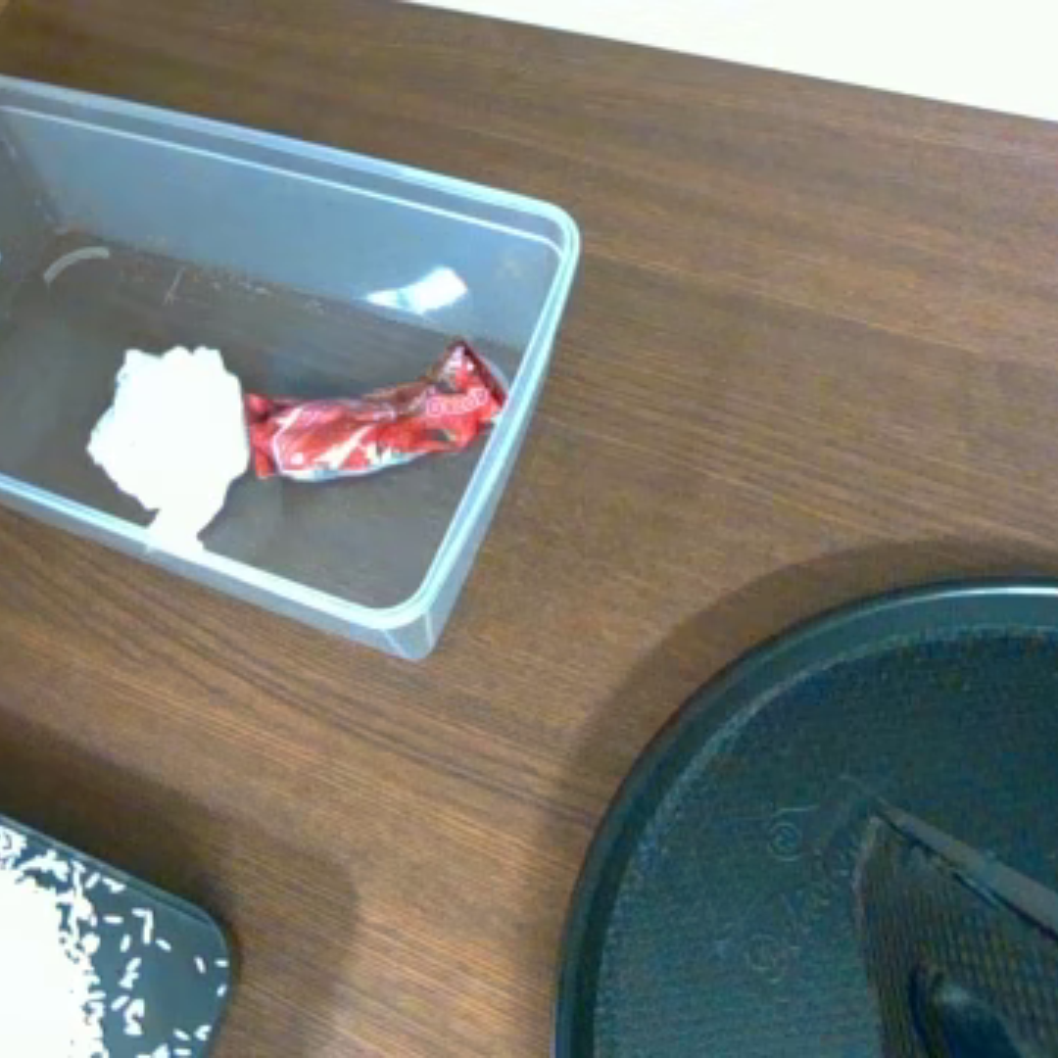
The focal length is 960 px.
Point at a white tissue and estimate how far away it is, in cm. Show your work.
Position in the image: (171, 454)
Opposite edges: (145, 506), (212, 350)
Apparent size = sqrt((212 - 145)^2 + (506 - 350)^2) = 170 px
True size: about 8.0 cm
Distance from the camera = focal length * true size / apparent size = 960 * 8.0 / 170 = 45.2 cm
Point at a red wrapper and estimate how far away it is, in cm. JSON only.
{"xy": [342, 436], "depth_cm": 43.2}
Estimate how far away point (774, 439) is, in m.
0.436
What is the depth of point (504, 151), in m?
0.523
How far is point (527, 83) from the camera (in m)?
0.539
